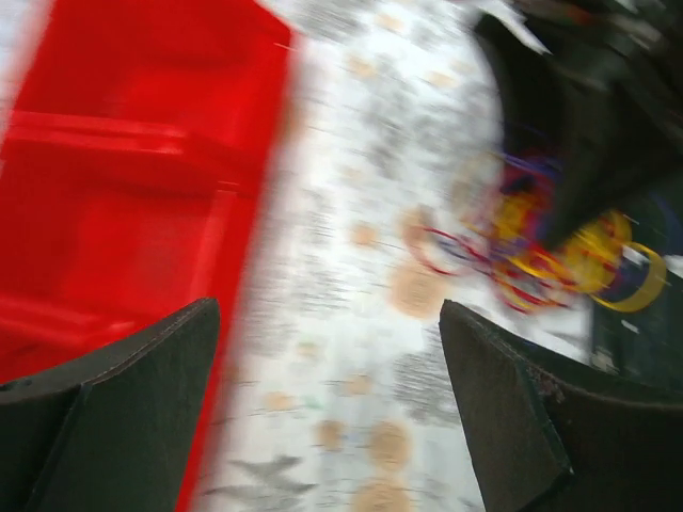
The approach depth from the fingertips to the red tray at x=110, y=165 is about 15.6 centimeters.
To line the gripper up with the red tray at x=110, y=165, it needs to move 15.7 centimeters left.
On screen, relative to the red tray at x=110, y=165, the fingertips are lower.
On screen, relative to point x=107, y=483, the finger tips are higher.
